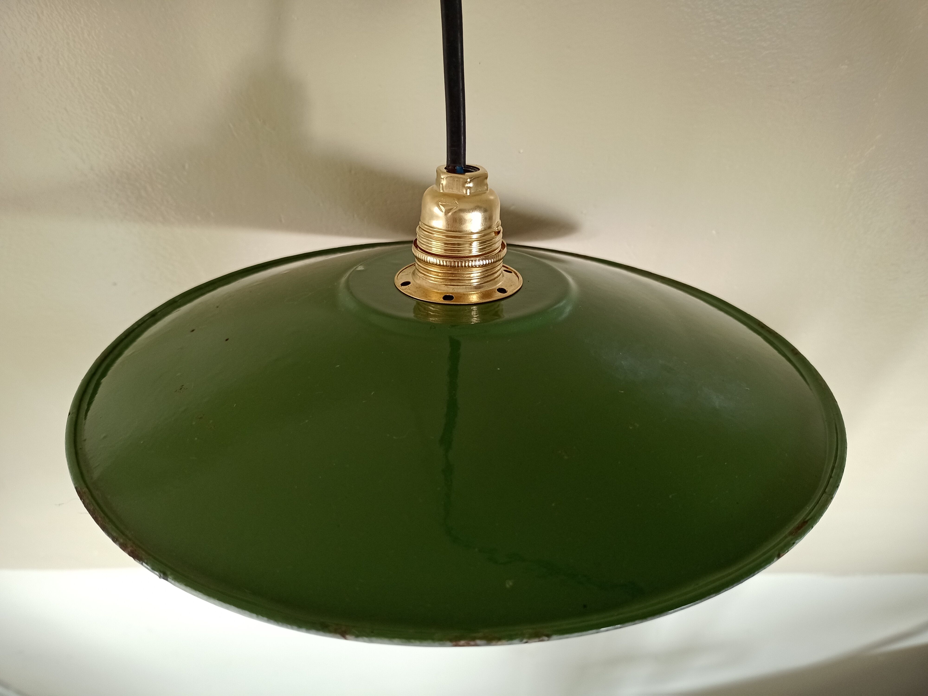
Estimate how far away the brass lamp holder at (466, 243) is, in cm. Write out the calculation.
Edges: (466, 166), (466, 303)
Physical span ≈ 4.5 cm
Apparent span = 303 − 166 = 137 px
Focal length ≈ 720 px
Depth = focal length × physical span / apparent span = 720 × 4.5 / 137 = 23.6 cm
